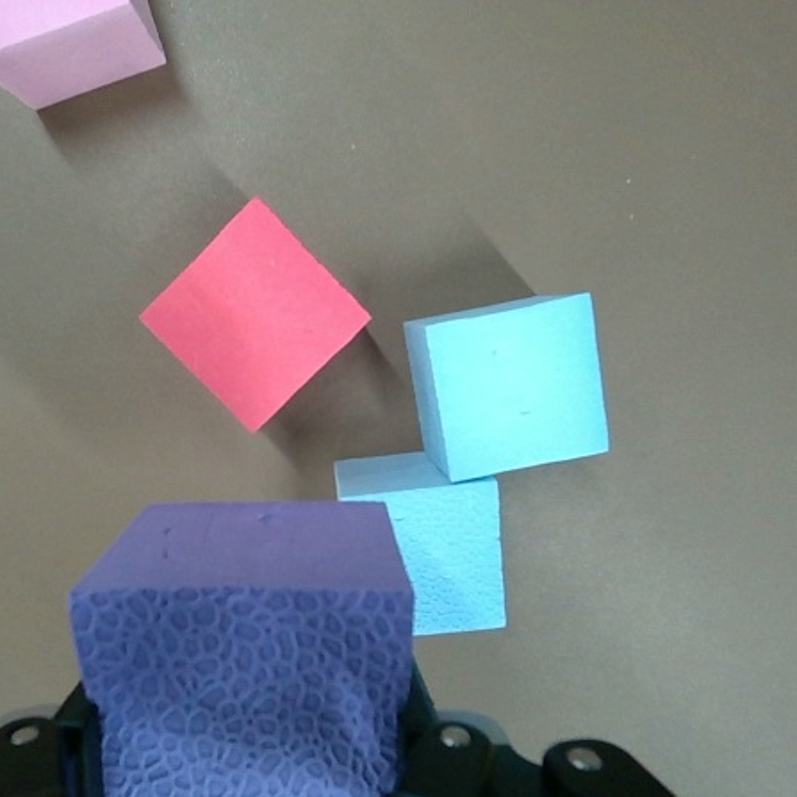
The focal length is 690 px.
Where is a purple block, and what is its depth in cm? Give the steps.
Position in the image: (243, 632)
Endpoints: (82, 679), (409, 679)
Span in pixels = 409 - 82 = 327 px
Real span ≈ 6.0 cm
Distance = focal length × real span / span in pixels = 690 × 6.0 / 327 = 12.7 cm
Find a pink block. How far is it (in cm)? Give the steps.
Position in the image: (254, 316)
Endpoints: (196, 374), (312, 258)
Span in pixels = √((312 - 196)² + (374 - 258)²) = 164 px
Real span ≈ 5.9 cm
Distance = focal length × real span / span in pixels = 690 × 5.9 / 164 = 24.8 cm
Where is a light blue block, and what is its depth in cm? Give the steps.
Position in the image: (507, 373)
Endpoints: (496, 306), (524, 465)
Span in pixels = √((524 - 496)² + (465 - 306)²) = 161 px
Real span ≈ 6.0 cm
Distance = focal length × real span / span in pixels = 690 × 6.0 / 161 = 25.7 cm
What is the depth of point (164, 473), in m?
0.322
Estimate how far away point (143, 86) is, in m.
0.293
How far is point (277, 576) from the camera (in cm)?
12.7
